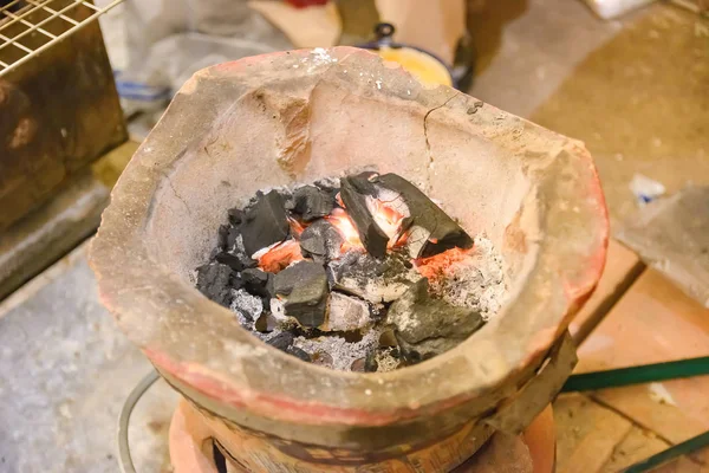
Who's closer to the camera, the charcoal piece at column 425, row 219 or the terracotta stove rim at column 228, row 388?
The terracotta stove rim

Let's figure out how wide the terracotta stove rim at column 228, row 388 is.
0.258m

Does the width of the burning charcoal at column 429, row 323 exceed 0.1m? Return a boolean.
False

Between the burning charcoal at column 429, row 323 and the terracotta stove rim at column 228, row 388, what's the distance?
0.143m

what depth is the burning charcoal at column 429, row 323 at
0.627m

